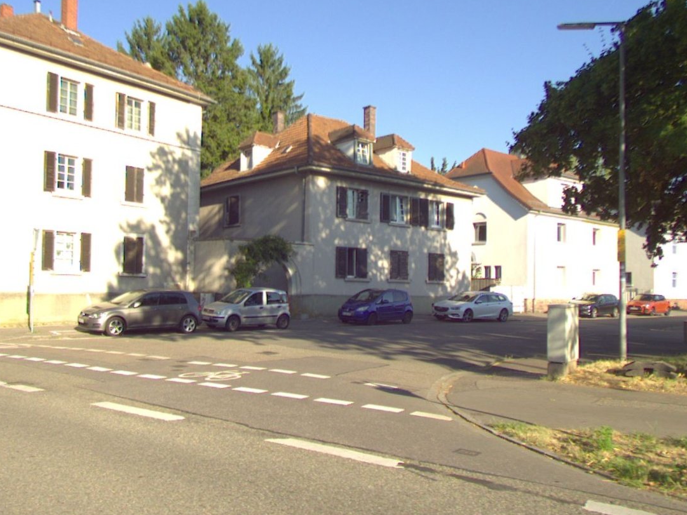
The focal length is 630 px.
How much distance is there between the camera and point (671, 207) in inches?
736

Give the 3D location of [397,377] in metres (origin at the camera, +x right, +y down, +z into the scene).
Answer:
(0.92, 2.04, 11.25)

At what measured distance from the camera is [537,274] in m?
43.5

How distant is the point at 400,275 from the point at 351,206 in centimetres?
480

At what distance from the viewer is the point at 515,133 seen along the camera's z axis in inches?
567

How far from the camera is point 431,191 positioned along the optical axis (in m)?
36.4

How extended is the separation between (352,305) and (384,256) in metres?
6.73

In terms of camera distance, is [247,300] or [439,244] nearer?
[247,300]

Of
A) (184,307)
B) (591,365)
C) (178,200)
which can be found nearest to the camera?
(591,365)

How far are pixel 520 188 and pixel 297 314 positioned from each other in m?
22.3

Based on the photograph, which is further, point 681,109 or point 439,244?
point 439,244

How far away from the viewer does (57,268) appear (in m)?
22.4

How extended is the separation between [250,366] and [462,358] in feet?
17.4

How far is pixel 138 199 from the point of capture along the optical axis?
2532cm

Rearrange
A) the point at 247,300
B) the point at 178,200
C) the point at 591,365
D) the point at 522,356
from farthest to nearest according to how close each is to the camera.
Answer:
1. the point at 178,200
2. the point at 247,300
3. the point at 522,356
4. the point at 591,365

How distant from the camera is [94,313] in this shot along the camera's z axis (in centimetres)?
1921

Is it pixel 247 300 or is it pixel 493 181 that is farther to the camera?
pixel 493 181

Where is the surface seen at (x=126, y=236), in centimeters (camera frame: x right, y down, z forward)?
(-873, -84, 2471)

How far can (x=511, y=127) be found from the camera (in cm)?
1453

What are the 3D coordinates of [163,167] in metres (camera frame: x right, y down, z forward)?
(-7.70, -3.74, 26.42)

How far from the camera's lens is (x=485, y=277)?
41312 millimetres

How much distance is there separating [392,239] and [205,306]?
1402 cm

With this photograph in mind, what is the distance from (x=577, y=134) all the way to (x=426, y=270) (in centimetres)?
2194
